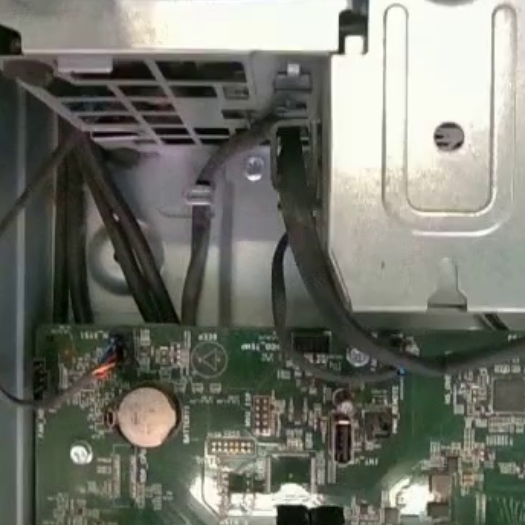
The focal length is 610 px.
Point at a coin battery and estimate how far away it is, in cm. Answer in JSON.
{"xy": [148, 415], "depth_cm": 20.1}
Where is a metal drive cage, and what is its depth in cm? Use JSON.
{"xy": [446, 151], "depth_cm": 12.3}
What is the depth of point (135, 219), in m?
0.215
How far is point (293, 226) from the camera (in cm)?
13.5
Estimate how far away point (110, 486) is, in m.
0.208
